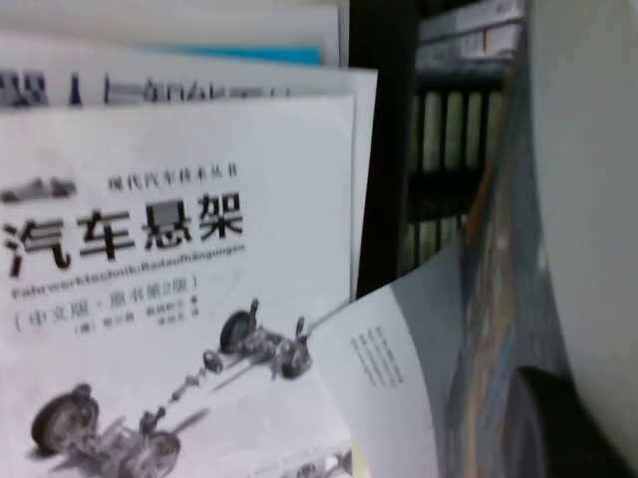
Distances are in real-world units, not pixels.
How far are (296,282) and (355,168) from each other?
0.071 metres

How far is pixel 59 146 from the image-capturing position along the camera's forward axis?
24.1cm

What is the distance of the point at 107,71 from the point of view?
0.264 metres

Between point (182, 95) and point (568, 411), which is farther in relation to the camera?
point (182, 95)

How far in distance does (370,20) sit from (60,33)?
167 millimetres

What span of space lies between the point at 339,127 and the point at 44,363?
0.591 feet

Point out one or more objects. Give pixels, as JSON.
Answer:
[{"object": "book", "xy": [399, 369]}]

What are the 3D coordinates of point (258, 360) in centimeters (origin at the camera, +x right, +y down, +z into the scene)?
(-2.7, 6.0, 31.2)

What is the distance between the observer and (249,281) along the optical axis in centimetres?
30.0

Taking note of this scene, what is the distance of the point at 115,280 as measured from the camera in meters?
0.264

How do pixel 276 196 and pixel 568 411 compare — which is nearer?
pixel 568 411

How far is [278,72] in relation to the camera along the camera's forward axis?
0.305 meters

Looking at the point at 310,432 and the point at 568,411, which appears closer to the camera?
the point at 568,411

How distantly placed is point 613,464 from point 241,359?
9.49 inches

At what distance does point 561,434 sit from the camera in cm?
8.7

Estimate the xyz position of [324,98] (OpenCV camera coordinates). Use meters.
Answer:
(0.007, -0.075, 0.305)

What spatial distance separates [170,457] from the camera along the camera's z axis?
29.6cm

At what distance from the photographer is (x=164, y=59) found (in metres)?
0.279
